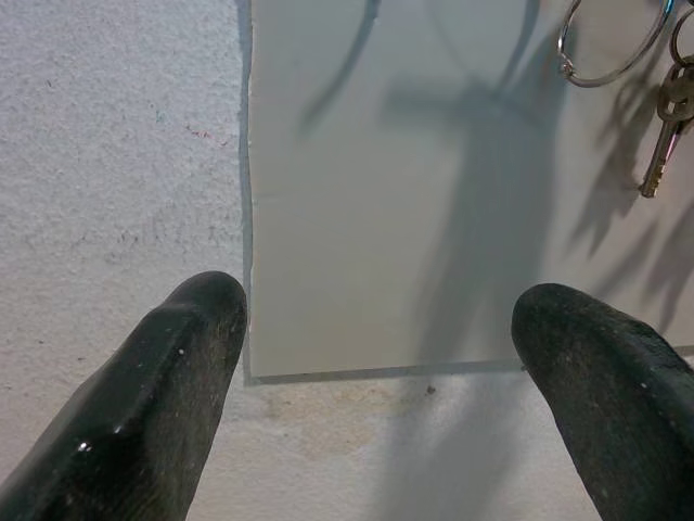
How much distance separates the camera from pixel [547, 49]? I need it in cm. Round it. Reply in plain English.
Looking through the camera, pixel [547, 49] is about 18 centimetres away.
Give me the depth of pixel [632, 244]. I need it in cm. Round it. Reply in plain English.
In this image, the depth of pixel [632, 244] is roughly 22 centimetres.
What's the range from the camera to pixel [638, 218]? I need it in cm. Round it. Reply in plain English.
Along the camera's viewing axis, pixel [638, 218] is 21 centimetres out.
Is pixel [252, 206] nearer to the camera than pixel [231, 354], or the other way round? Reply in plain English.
The nearer to the camera, of pixel [231, 354] and pixel [252, 206], is pixel [231, 354].
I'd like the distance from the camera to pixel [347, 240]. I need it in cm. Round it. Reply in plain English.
Relative to the camera, pixel [347, 240] sits at a depth of 19 centimetres.
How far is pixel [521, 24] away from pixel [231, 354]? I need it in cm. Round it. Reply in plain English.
Measured in 3D, the distance from pixel [521, 24] to pixel [231, 354] is 16 centimetres.
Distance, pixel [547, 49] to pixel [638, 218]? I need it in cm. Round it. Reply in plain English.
Measured point to point, pixel [547, 49] and pixel [638, 218] are 9 centimetres apart.
